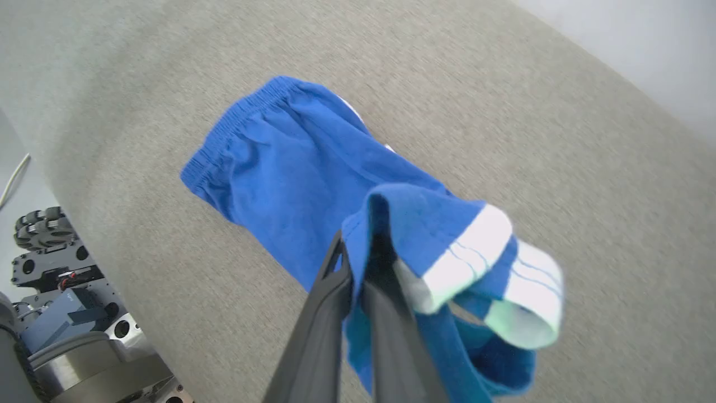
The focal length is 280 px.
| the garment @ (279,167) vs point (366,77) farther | Point (366,77) |
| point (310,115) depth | 20.2 cm |
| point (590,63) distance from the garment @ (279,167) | 32.4 cm |
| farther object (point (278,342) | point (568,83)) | Point (568,83) |
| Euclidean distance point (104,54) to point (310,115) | 25.4 cm |
